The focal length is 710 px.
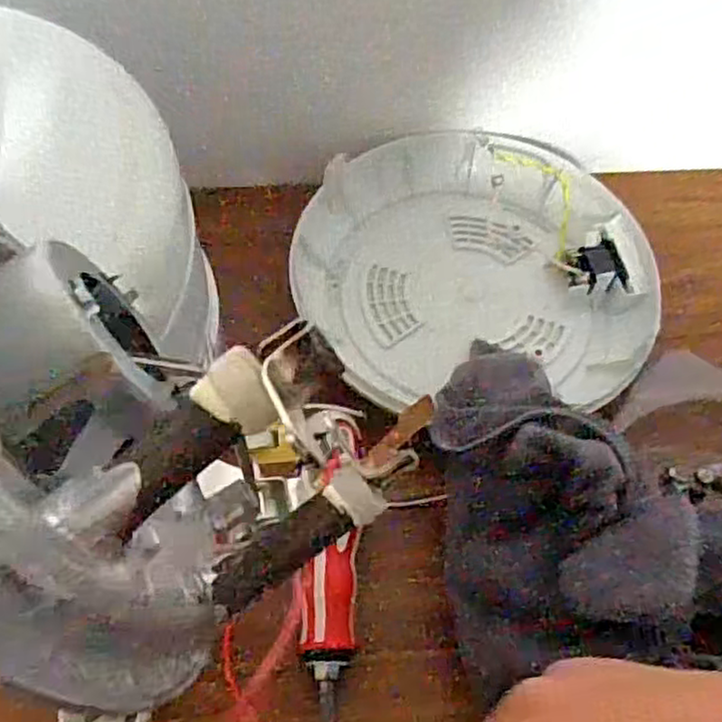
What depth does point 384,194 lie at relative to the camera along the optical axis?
1.483 feet

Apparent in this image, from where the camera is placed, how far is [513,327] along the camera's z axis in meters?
0.410

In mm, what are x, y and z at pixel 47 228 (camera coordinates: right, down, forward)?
(-94, -40, 211)

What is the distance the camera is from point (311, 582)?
31.2 cm

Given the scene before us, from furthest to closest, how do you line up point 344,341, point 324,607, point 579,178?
1. point 579,178
2. point 344,341
3. point 324,607

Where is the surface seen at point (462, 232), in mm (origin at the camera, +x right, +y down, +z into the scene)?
(64, -81, 446)

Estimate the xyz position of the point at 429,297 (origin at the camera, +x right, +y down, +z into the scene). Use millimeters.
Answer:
(40, -38, 417)

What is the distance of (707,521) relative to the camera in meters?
0.355

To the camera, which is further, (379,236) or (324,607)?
(379,236)

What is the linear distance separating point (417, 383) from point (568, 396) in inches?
3.42

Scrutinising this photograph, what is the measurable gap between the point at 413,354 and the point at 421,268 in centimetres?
6.0

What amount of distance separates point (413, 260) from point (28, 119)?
0.797ft

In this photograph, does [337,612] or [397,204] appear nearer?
[337,612]

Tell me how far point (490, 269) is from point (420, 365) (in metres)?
0.082

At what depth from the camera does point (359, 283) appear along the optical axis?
1.375ft

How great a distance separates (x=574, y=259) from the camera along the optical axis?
0.418 metres

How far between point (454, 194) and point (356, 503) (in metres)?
0.228

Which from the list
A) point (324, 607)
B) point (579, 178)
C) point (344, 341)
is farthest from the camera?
point (579, 178)

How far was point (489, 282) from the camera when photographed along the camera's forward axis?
1.400 feet

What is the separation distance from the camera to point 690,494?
371 millimetres

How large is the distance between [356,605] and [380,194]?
10.07 inches

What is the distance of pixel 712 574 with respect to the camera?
33.7 cm
